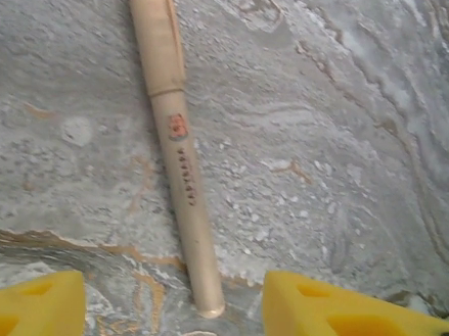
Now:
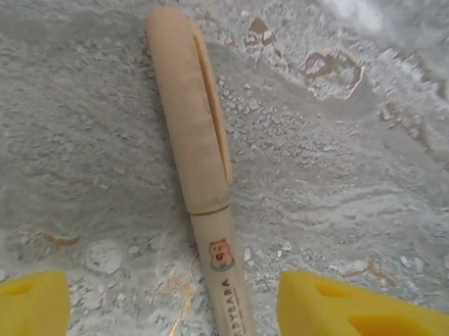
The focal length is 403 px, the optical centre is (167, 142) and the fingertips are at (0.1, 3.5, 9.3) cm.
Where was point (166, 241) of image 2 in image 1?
[129, 124]
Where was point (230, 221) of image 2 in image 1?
[184, 102]
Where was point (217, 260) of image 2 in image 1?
[174, 131]
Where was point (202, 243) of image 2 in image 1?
[161, 118]
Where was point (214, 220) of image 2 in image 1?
[171, 98]
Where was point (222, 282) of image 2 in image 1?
[178, 150]
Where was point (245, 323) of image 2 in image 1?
[197, 188]
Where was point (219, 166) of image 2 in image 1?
[174, 56]
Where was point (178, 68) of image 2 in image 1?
out of view
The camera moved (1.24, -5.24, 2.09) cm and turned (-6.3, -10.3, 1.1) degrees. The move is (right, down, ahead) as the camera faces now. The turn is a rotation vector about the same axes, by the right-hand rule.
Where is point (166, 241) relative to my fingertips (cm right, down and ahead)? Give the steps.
In image 1: (129, 124)
Lens distortion: small
With the camera's turn undone = (129, 124) rotated by (6.3, 10.3, -1.1) degrees = (201, 79)
Disparity in y = 79 − 241 = -162 px
Pixels from centre = 79 − 142 = -63 px
Depth = (focal length × move down − pixels from centre × move ahead) / disparity = (403 × (-5.24) − (-63) × 2.09) / (-162) = (-2111.72 − (-131.67)) / (-162) = -1980.05 / (-162) = 12.2 cm
Right of the camera = (x − centre x) × depth / focal length = (166 − 167) × 12.2 / 403 = 0.0 cm
Down from the camera = (y − centre y) × depth / focal length = (241 − 142) × 12.2 / 403 = 3.0 cm
Offset = (right, down, depth) − fingertips = (0.0, 3.0, 12.2) − (0.1, 3.5, 9.3) = (-0.1, -0.5, 2.9) cm
Would the fingertips close on that exact spot? no
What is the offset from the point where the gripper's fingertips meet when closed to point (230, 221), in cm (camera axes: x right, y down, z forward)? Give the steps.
In image 1: (184, 102)
Lens distortion: small
With the camera's turn undone = (184, 102) rotated by (6.3, 10.3, -1.1) degrees = (258, 54)
Disparity in y = 54 − 221 = -167 px
Pixels from centre = 54 − 142 = -88 px
Depth = (focal length × move down − pixels from centre × move ahead) / disparity = (403 × (-5.24) − (-88) × 2.09) / (-167) = (-2111.72 − (-183.92)) / (-167) = -1927.8 / (-167) = 11.5 cm
Right of the camera = (x − centre x) × depth / focal length = (230 − 167) × 11.5 / 403 = 1.8 cm
Down from the camera = (y − centre y) × depth / focal length = (221 − 142) × 11.5 / 403 = 2.3 cm
Offset = (right, down, depth) − fingertips = (1.8, 2.3, 11.5) − (0.1, 3.5, 9.3) = (1.7, -1.2, 2.2) cm
Would the fingertips close on that exact spot? no
